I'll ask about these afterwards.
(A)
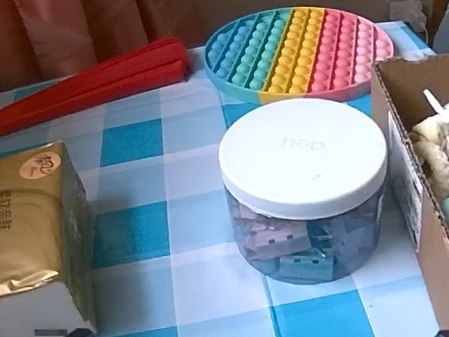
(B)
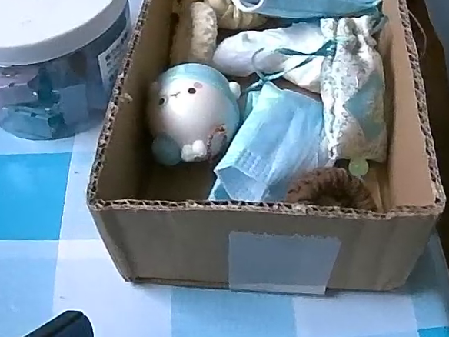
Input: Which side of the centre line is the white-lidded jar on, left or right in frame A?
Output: Right.
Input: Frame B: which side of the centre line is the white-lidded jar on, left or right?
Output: Left.
